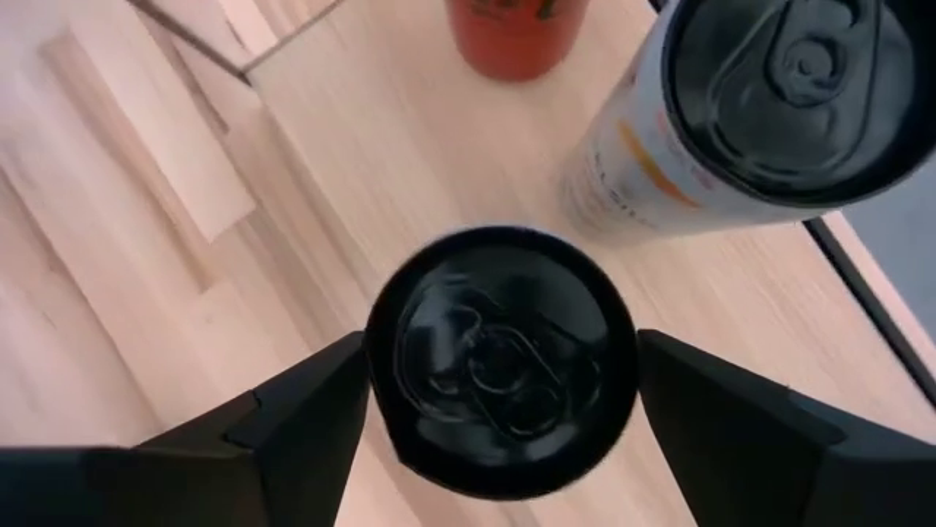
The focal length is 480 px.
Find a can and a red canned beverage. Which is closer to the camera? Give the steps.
Can: pixel (762, 125), depth ≈ 9.1 cm
Red canned beverage: pixel (515, 34), depth ≈ 18.8 cm
Comparison: 9.1 < 18.8
Closer to the camera: can
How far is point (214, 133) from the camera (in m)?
0.307
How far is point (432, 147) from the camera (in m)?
0.251
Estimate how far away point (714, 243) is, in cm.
24.0
